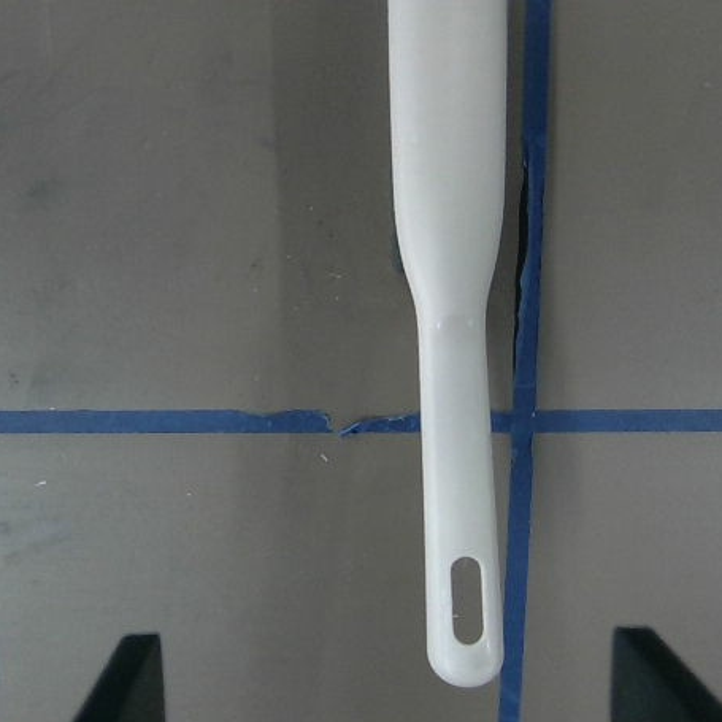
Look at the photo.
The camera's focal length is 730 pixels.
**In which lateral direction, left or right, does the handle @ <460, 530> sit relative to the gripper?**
right

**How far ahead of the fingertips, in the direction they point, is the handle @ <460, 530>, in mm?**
81

